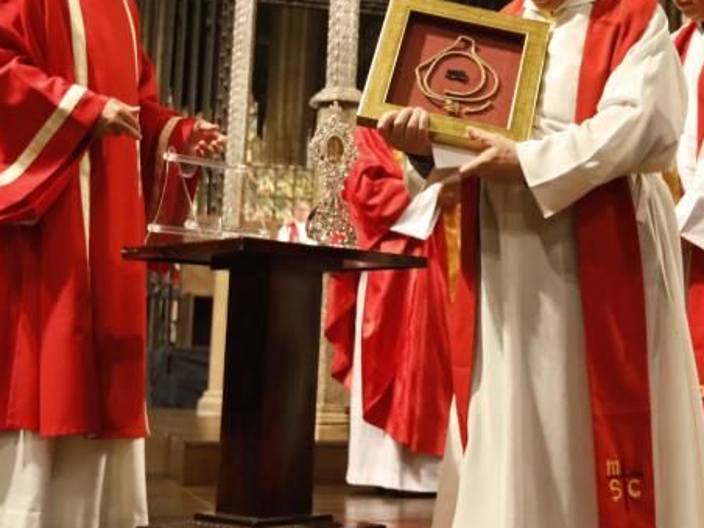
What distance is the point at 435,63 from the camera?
2646mm

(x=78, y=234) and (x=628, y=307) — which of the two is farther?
(x=78, y=234)

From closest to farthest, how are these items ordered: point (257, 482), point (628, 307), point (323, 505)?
point (628, 307) < point (257, 482) < point (323, 505)

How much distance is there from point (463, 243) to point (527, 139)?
0.28m

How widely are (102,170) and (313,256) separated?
2.51 feet

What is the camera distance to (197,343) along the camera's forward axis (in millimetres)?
17058

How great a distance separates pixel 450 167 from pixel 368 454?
2.42m

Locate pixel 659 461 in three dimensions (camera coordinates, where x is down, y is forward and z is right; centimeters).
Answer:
(44, 272, 69)

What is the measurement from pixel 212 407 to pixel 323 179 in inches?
105

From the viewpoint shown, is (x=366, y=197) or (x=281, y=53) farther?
(x=281, y=53)

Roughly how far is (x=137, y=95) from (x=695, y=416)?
1.92 metres

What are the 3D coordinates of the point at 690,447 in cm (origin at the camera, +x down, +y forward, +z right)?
(41, 274, 76)

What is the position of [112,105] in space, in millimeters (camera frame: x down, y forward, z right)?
(-426, 3232, -640)

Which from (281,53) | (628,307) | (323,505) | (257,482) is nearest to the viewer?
(628,307)

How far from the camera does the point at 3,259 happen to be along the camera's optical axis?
332cm

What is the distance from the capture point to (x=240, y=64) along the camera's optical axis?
508 centimetres

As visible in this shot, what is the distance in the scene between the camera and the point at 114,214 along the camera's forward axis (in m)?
3.46

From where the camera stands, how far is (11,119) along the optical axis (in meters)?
3.29

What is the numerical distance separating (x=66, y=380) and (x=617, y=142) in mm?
1587

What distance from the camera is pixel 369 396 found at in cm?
473

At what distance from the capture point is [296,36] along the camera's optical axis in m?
17.5

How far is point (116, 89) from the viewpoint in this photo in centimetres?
359

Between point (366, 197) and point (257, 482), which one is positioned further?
point (366, 197)
